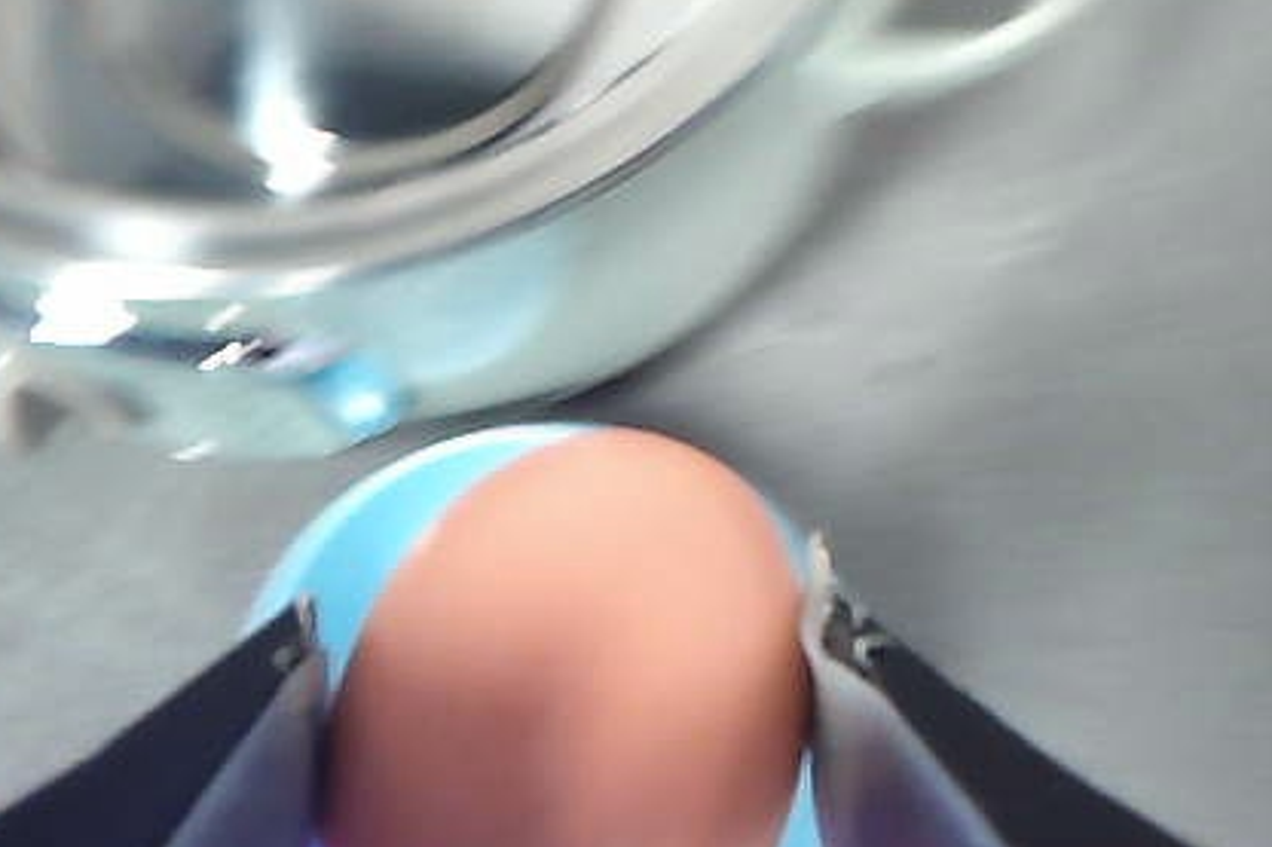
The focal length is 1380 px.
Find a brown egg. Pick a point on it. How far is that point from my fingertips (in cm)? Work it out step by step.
Where the fingertips would meet: pixel (567, 635), depth: about 13.4 cm
Brown egg: pixel (576, 701), depth: about 11.3 cm
Ahead = object depth - fingertip depth = 11.3 - 13.4 = -2.1 cm
Right of the fingertips: about 0.1 cm
Down from the fingertips: about 0.1 cm
Total distance = sqrt(ahead^2 + right^2 + down^2) = sqrt((-2.1)^2 + 0.1^2 + 0.1^2) = 2.1 cm
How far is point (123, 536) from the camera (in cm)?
33.6
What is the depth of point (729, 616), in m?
0.12
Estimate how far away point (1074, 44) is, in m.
0.35
